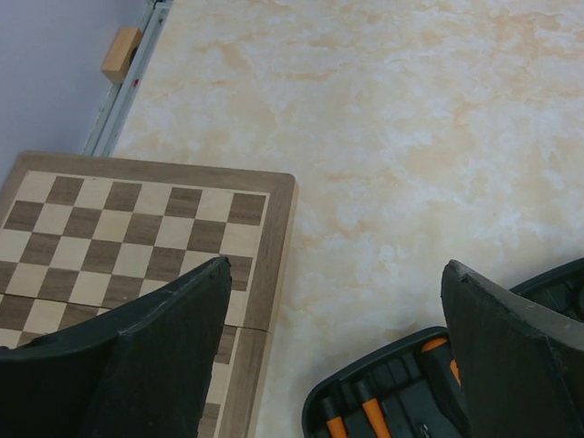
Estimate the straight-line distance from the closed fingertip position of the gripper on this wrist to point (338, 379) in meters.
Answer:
0.176

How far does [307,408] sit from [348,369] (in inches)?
1.60

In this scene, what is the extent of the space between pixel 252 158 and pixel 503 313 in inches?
13.76

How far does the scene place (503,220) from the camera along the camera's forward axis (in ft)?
1.142

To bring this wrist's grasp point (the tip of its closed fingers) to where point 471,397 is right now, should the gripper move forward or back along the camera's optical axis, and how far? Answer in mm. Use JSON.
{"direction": "back", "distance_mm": 38}

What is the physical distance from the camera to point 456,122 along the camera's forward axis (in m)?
0.395

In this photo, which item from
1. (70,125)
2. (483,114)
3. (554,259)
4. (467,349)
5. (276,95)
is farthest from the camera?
(70,125)

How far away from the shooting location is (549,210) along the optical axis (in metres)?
0.344

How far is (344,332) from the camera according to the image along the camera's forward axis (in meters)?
0.334

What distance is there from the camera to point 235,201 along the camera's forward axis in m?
0.369

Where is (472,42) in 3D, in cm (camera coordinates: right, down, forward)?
(20.7, -20.3, 43.1)

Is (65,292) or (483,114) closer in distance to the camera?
(65,292)

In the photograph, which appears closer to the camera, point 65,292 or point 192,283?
point 192,283

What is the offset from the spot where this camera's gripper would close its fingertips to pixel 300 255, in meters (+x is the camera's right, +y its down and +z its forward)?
(-0.007, 0.014, 0.218)

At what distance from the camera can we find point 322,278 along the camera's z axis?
0.355 metres

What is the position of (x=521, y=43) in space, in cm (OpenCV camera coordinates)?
(26.1, -20.0, 42.0)

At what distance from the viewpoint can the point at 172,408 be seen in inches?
3.97

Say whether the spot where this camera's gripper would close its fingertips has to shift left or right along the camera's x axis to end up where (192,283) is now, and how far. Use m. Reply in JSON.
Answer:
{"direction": "left", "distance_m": 0.044}

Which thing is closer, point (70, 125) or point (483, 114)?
point (483, 114)

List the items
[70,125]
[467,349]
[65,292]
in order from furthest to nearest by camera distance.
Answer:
[70,125] → [65,292] → [467,349]

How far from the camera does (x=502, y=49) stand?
0.421 m

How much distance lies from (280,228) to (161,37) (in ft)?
1.039

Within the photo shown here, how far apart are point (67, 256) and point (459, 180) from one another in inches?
14.66

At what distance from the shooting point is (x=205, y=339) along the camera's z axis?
0.408ft

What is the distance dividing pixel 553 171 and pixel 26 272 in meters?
0.500

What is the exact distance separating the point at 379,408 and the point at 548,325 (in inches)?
9.41

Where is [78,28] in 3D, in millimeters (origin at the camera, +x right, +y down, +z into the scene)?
(-251, -225, 491)
